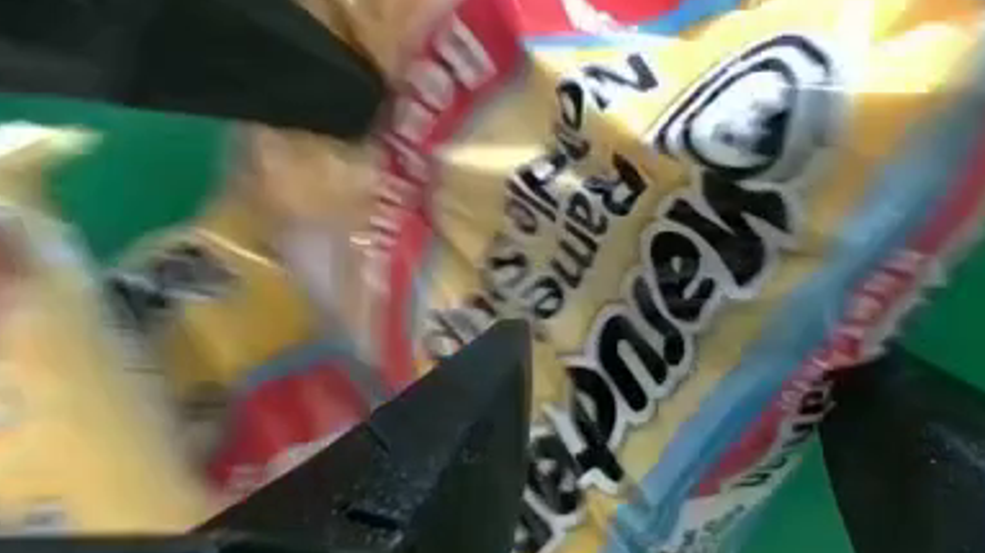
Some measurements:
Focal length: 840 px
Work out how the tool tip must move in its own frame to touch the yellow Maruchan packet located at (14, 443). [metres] 0.124 m to the left, 0.038 m down, 0.037 m forward
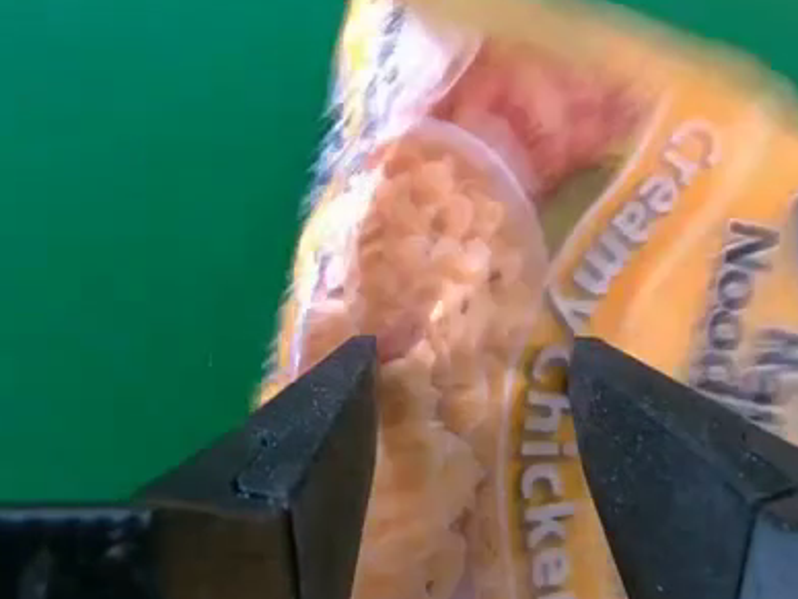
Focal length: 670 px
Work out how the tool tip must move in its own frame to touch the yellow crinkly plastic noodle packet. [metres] 0.022 m to the right, 0.024 m up, 0.026 m forward
